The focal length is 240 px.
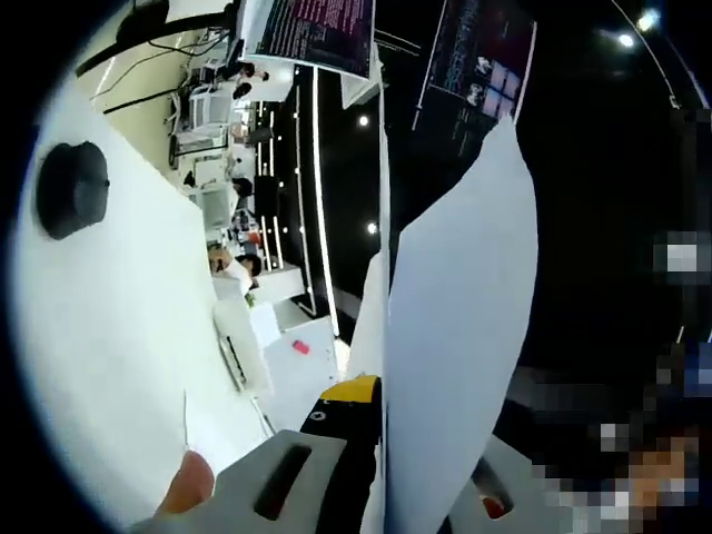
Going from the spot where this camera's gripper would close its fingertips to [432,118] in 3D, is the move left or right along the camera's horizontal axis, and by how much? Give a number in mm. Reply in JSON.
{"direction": "right", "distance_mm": 133}

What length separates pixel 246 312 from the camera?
74.0 centimetres

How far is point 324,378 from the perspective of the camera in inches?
56.63

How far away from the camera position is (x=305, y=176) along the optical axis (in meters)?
4.772

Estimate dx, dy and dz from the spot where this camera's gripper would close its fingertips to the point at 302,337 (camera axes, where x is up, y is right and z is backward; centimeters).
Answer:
(-35.2, -43.0, -115.0)

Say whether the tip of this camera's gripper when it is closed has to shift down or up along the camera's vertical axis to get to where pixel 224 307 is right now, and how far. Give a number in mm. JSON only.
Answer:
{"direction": "down", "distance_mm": 100}

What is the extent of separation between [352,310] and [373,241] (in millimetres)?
1496

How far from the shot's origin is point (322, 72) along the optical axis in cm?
337.1

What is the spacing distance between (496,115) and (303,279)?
5862 mm

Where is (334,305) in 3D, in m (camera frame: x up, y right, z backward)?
(-0.750, -0.855, -4.679)

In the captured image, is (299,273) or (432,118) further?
(299,273)

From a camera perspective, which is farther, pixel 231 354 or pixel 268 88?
pixel 268 88

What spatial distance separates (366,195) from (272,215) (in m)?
1.405

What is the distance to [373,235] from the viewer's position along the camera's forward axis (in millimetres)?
3402

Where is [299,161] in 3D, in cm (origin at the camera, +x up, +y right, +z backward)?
(248.3, -178.2, -484.9)

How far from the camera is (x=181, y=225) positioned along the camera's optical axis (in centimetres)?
43.5

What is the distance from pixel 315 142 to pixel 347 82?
1.530 m

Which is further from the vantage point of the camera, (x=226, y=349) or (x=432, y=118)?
(x=226, y=349)

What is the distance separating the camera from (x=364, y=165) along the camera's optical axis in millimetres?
3206

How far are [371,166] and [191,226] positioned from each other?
2.907 meters

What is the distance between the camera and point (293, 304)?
6078 millimetres

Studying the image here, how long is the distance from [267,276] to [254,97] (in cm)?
494.0

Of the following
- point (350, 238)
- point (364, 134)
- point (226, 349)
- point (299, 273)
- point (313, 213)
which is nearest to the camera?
point (226, 349)

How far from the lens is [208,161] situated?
3871mm

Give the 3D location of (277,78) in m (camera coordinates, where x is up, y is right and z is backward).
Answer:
(4.882, -2.539, -4.118)

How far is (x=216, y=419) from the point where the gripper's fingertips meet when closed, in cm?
43.1

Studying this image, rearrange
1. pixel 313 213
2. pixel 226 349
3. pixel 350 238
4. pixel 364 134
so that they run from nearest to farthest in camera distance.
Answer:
1. pixel 226 349
2. pixel 364 134
3. pixel 350 238
4. pixel 313 213
